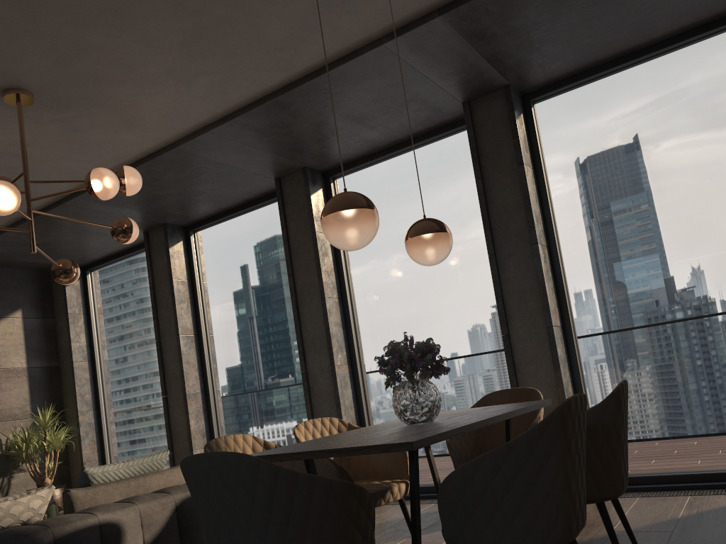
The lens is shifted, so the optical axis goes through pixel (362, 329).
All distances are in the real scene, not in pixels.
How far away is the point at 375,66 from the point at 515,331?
6.81 ft

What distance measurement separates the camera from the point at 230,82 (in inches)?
161

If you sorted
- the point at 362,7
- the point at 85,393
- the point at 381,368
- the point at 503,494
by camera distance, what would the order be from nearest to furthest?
the point at 503,494
the point at 381,368
the point at 362,7
the point at 85,393

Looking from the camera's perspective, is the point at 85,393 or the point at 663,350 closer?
the point at 663,350

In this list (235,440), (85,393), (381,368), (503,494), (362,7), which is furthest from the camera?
(85,393)

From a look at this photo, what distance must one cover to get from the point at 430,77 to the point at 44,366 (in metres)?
5.84

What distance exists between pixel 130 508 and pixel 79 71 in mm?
2560

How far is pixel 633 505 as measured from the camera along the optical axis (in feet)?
12.8

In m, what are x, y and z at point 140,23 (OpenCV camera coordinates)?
(-1.19, -1.64, 3.34)

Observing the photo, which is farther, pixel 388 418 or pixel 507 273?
pixel 388 418

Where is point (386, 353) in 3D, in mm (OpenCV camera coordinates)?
(103, 107, 2805)

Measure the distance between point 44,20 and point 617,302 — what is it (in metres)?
3.91

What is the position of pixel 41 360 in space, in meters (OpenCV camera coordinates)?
(-3.88, 0.38, 7.55)

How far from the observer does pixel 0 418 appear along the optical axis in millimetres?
7037

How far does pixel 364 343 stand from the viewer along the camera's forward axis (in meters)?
5.61

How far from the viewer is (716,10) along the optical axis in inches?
157

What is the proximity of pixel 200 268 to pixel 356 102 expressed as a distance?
2.98 m

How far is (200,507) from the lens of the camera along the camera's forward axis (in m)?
1.89

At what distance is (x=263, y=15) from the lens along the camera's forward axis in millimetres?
3430

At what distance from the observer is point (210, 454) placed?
1.80 metres

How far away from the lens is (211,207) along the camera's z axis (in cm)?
635

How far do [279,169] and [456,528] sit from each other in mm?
4272
